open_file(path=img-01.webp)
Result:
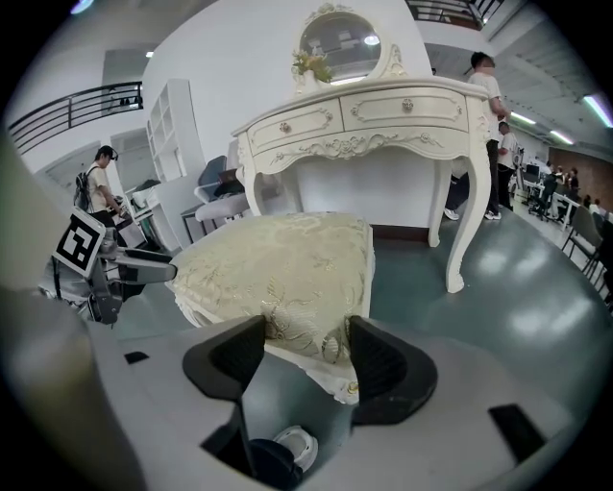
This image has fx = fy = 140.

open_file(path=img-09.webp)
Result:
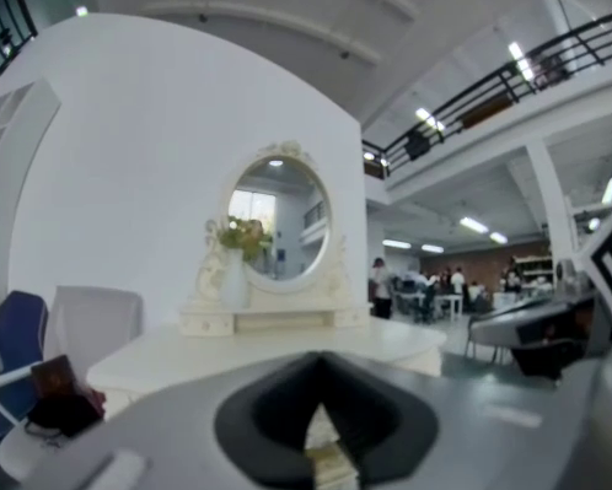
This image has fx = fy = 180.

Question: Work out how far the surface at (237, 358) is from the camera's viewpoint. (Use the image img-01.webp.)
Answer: 6.1 cm

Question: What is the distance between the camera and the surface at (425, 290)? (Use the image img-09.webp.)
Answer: 506.4 cm

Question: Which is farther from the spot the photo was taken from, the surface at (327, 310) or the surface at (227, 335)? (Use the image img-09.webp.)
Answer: the surface at (327, 310)

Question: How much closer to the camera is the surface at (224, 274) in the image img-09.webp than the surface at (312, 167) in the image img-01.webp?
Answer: 28.0 cm

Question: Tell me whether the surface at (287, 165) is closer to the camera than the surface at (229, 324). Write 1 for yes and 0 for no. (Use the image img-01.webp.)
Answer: 0

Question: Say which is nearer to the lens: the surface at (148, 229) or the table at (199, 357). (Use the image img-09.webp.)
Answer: the table at (199, 357)

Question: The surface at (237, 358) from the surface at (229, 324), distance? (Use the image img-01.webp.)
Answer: 2.1 cm

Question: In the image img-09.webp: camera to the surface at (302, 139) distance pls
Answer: 90.4 cm

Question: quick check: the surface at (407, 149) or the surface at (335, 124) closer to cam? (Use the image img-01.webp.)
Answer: the surface at (407, 149)

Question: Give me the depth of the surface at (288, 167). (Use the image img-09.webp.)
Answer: 86.2 cm

